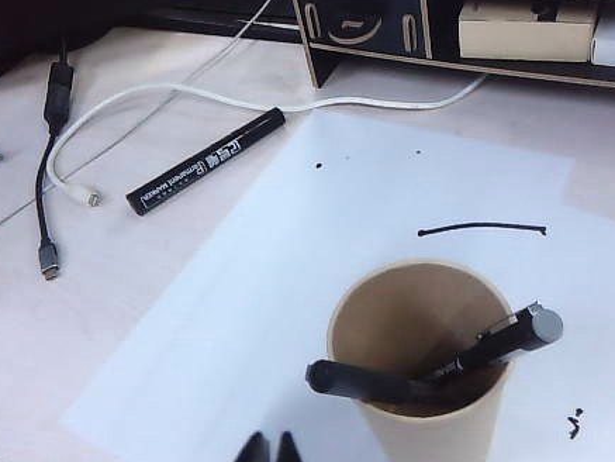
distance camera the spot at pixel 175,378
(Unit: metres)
About 0.382 metres
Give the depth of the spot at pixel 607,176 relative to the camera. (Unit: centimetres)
About 41.3 centimetres
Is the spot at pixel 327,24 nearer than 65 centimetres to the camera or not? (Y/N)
Y
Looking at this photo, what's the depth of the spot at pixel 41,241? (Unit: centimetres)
About 47.6 centimetres
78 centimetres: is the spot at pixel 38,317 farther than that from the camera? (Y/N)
N
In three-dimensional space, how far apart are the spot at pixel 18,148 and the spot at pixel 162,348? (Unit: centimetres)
About 28.3 centimetres
